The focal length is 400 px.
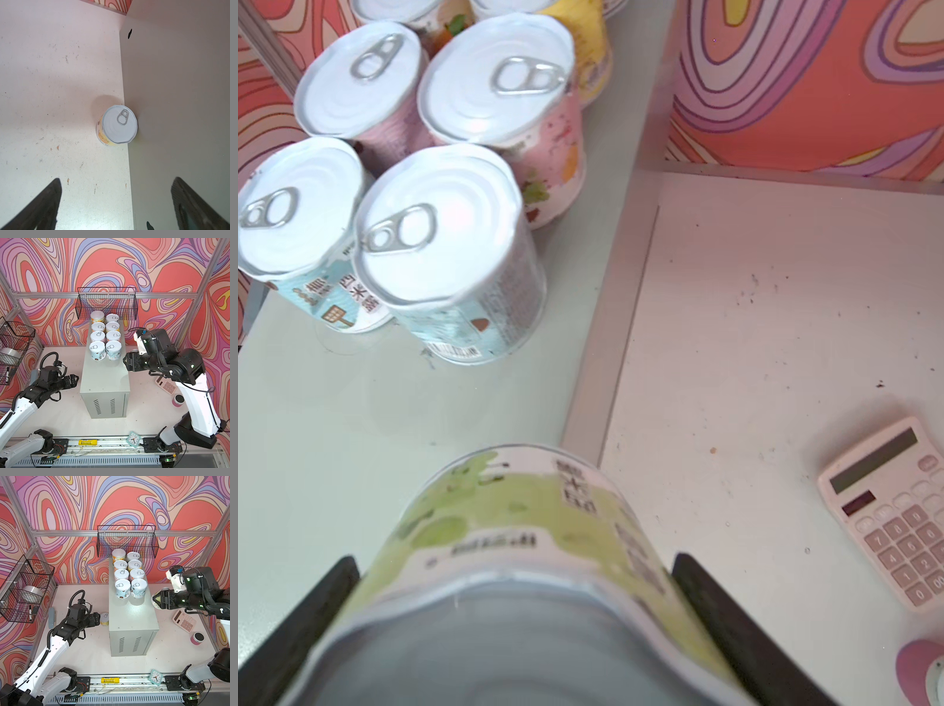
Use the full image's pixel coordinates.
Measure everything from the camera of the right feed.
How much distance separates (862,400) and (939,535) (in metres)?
0.135

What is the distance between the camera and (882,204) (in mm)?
620

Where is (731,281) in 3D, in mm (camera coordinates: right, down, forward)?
(182, -92, 594)

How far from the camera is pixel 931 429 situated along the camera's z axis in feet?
1.713

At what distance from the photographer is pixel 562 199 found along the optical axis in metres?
0.215

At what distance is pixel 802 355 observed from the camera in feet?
1.823

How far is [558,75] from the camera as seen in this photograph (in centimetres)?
17.3

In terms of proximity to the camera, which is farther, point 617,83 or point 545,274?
point 617,83

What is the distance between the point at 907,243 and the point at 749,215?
0.182 metres

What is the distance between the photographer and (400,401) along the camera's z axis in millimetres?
193

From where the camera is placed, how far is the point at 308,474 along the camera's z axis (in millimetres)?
183

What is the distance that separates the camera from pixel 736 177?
2.152 feet

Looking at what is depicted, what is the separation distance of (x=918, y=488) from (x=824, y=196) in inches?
14.37

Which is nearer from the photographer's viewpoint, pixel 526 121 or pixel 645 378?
pixel 526 121

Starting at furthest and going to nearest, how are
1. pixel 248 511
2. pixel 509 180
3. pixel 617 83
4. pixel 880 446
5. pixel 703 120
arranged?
pixel 703 120 → pixel 880 446 → pixel 617 83 → pixel 248 511 → pixel 509 180

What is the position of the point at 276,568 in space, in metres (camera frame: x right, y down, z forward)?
(-0.155, 0.100, 0.168)

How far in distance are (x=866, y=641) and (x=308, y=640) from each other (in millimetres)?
551

